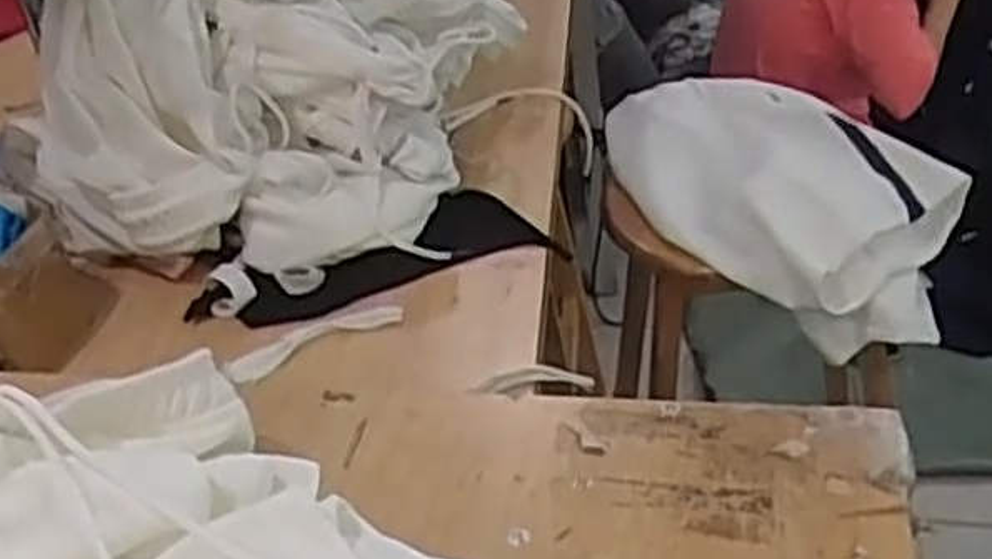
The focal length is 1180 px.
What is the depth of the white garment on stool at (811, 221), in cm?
119.5
